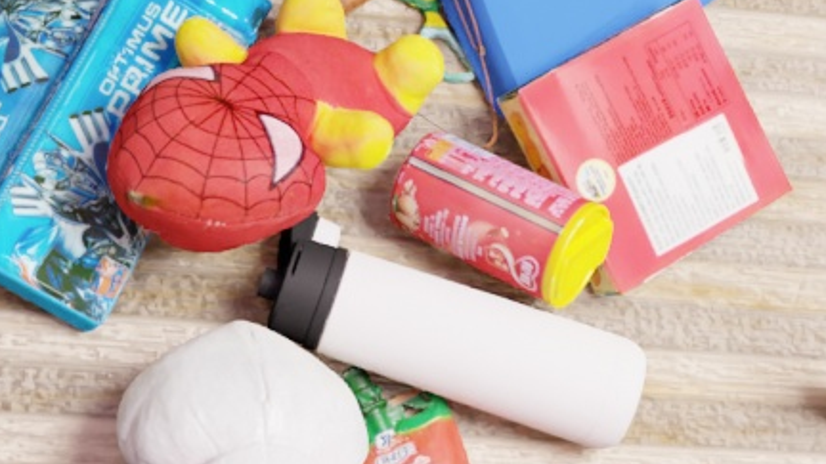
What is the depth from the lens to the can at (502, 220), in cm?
105.7
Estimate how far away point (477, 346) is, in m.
1.014
